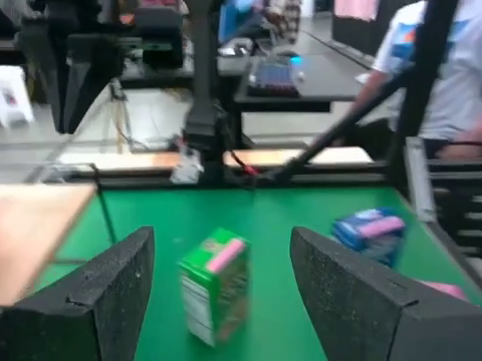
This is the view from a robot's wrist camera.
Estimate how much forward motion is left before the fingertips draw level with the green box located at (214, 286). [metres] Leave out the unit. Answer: 0.174
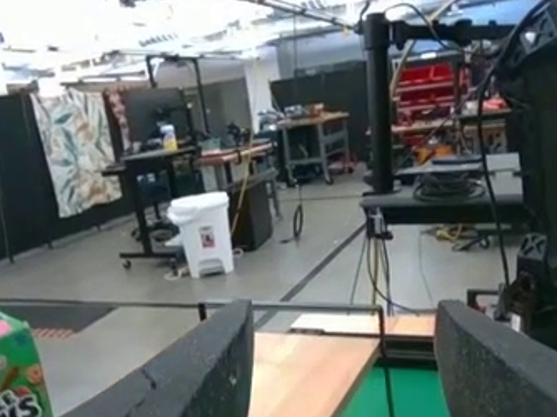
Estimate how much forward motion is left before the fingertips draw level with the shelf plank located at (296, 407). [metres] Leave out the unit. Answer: 0.243
